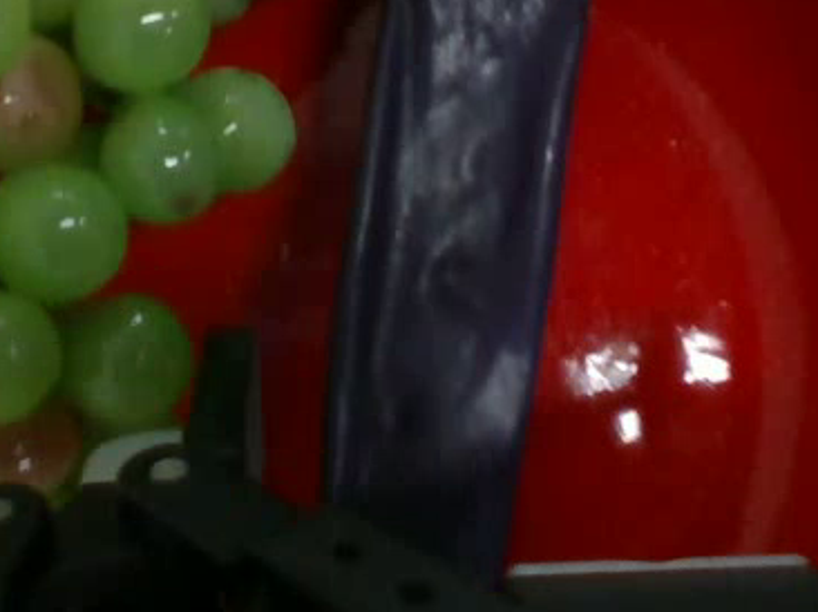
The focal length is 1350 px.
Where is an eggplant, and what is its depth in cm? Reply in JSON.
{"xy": [468, 177], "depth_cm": 20.4}
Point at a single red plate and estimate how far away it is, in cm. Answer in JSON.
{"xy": [736, 108], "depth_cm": 23.8}
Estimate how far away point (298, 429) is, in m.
0.238
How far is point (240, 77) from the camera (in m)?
0.208
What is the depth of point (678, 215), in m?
0.242
